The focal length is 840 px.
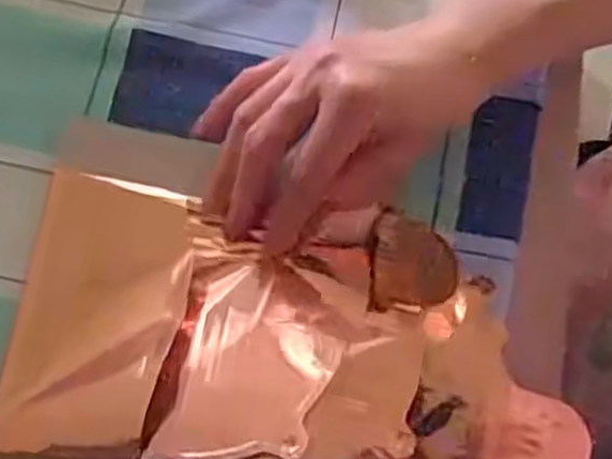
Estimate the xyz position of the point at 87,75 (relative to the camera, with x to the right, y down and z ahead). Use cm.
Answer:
(-11.0, -7.7, 41.3)

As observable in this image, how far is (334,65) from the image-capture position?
0.360 metres

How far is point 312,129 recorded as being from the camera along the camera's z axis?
1.201 ft

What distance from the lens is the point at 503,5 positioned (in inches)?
15.31

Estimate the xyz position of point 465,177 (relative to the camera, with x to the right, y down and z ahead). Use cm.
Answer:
(7.5, -2.5, 40.1)

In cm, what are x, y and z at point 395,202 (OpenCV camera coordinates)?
(4.1, -1.2, 38.7)

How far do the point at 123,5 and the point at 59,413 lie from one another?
0.208 meters

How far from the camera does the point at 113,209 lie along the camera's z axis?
387 mm

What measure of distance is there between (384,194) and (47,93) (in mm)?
173

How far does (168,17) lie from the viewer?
42.4 cm

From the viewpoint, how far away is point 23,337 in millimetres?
365

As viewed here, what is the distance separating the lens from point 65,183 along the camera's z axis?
39.2 centimetres

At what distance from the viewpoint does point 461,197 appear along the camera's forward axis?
399 mm

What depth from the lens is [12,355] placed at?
360 mm

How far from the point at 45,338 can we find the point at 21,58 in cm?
14.6

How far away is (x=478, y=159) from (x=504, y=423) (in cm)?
12.1
